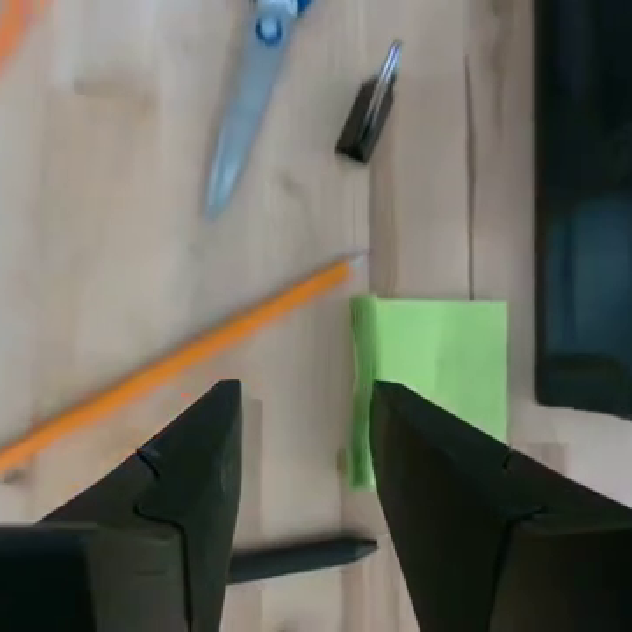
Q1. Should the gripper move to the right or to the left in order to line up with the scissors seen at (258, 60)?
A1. left

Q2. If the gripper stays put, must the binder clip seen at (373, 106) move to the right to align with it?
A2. no

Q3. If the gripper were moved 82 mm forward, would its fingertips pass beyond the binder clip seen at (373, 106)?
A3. no

